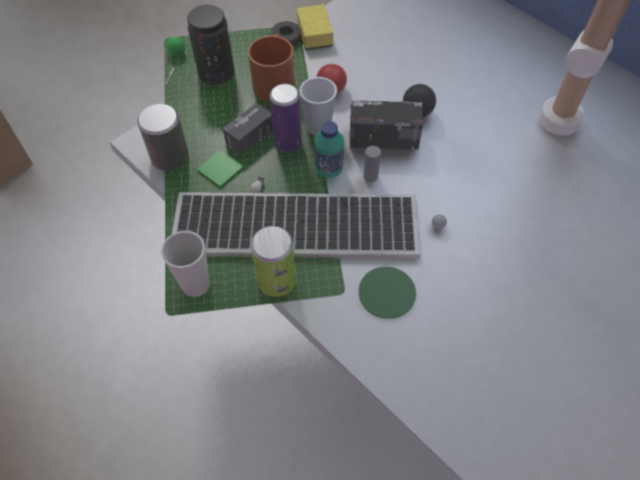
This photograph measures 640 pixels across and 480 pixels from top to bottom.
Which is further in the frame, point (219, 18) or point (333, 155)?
point (219, 18)

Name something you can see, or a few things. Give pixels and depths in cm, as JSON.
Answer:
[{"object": "cylinder", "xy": [372, 163], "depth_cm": 115.8}, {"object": "ball", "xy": [422, 97], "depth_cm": 123.8}]

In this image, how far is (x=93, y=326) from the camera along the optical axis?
1.816m

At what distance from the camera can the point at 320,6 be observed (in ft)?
4.657

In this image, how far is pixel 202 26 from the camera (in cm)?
122.4

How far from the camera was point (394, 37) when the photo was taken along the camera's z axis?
1421 millimetres

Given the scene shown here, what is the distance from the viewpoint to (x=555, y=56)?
138.4 centimetres

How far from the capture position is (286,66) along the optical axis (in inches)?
49.45

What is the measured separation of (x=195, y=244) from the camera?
3.388 feet

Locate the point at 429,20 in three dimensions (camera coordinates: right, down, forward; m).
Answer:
(0.247, -0.495, 1.451)

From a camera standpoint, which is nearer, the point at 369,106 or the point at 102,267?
the point at 369,106

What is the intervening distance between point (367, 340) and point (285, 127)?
42.0 cm

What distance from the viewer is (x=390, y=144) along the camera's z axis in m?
1.238

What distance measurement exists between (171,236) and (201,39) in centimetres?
44.6

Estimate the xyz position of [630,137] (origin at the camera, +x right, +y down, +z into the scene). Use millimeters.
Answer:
(607, -201, 1259)

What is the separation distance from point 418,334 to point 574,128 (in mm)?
539

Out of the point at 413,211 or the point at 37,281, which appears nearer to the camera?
the point at 413,211

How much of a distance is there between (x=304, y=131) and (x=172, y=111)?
10.35 inches
